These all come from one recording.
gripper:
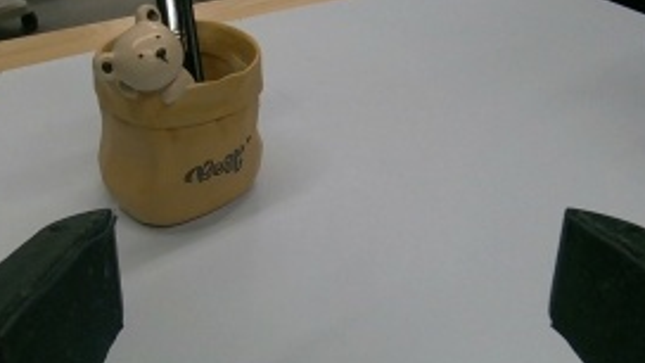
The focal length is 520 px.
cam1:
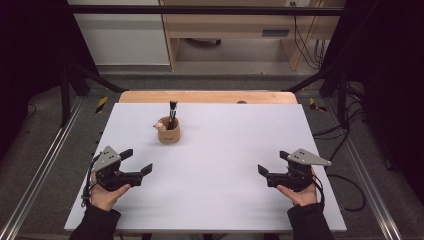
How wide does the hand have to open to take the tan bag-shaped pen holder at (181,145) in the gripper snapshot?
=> About 7.4 cm
